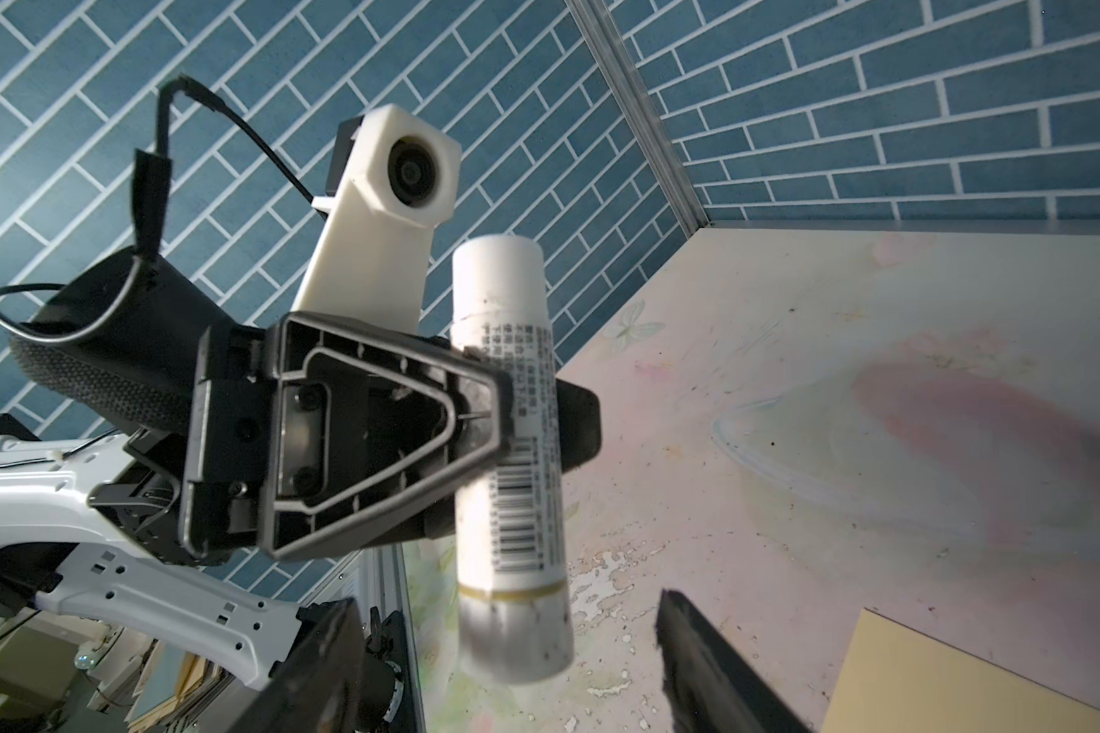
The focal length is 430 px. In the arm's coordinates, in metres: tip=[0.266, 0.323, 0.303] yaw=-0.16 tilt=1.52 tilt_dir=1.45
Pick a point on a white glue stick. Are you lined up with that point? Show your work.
White glue stick: at (516, 629)
Where the gripper would land, going straight down: (499, 616)
Offset right in the image ~ 0.006 m
Offset up in the image ~ -0.004 m
Image right, in the arm's axes = (cos(yaw), sin(yaw)) = (cos(-0.16), sin(-0.16)) = (0.987, -0.159)
Image up, in the arm's axes = (-sin(yaw), cos(yaw)) = (0.159, 0.987)
Move = offset right * image right + offset up * image up = 0.006 * (0.987, -0.159) + (-0.004) * (0.159, 0.987) = (0.005, -0.005) m
Target = tip + move = (0.266, 0.323) + (0.005, -0.005) = (0.271, 0.318) m
Distance to move = sqrt(0.005**2 + (-0.005)**2) = 0.007 m
Lined up (within 0.02 m)? 0.007 < 0.02, so yes
